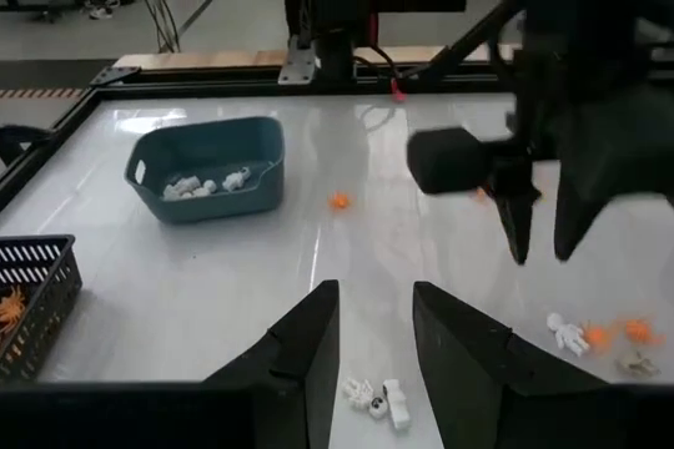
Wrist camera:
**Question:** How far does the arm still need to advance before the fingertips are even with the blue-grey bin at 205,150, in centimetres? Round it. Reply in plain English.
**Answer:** The axial distance from the jaws to the blue-grey bin at 205,150 is 37 centimetres.

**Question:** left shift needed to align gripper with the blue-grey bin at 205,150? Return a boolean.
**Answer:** true

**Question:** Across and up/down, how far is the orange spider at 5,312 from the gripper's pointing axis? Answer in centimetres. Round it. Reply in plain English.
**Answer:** In the tool frame, pointing the fingers straight at the orange spider at 5,312 calls for a shift of 29 centimetres to the left and 12 centimetres down.

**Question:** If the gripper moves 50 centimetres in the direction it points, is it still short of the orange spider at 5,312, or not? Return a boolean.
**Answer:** false

